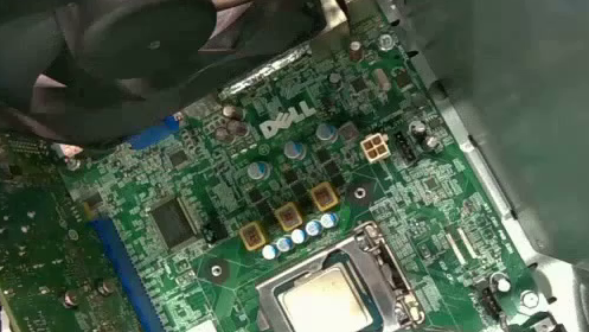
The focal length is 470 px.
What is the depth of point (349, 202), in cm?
21.5
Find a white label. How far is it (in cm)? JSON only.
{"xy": [271, 127], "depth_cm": 22.1}
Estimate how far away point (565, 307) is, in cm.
20.5
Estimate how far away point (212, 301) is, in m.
0.217
